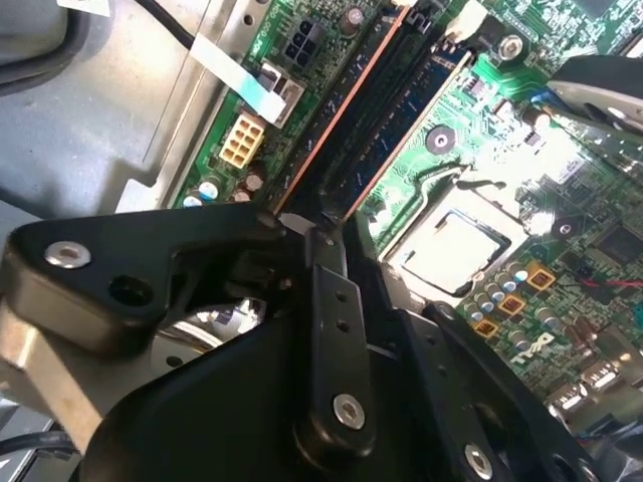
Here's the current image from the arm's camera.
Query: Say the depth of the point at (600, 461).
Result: 17.7 centimeters
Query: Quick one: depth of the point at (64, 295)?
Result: 6.2 centimeters
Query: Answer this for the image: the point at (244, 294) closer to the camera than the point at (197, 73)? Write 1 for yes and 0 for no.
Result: 1
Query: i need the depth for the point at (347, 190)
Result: 15.0 centimeters
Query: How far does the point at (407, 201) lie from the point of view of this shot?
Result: 17.2 centimeters
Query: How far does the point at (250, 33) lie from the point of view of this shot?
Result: 14.8 centimeters
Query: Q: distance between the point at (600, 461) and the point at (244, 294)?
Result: 18.3 centimeters
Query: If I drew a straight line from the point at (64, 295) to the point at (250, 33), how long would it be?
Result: 12.3 centimeters
